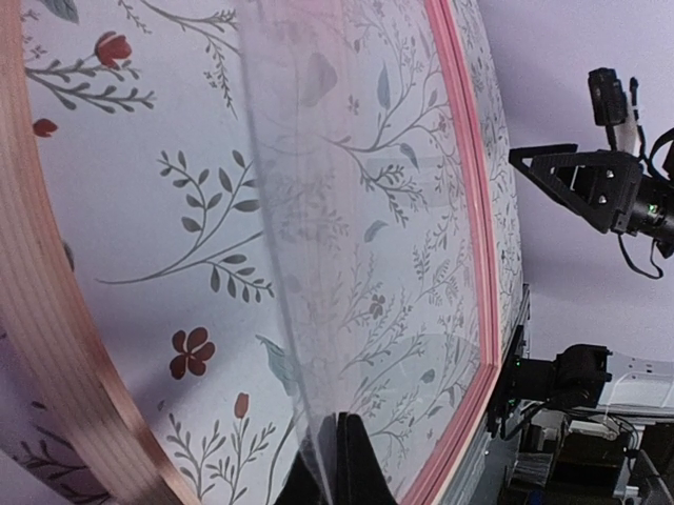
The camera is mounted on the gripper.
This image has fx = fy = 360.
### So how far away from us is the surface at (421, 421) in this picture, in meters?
Approximately 0.229 m.

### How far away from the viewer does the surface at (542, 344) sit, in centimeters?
Approximately 64.1 cm.

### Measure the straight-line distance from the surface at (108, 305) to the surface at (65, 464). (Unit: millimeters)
Approximately 48 mm.

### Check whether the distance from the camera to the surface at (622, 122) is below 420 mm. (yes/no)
Yes.

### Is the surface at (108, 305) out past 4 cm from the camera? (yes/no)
Yes.

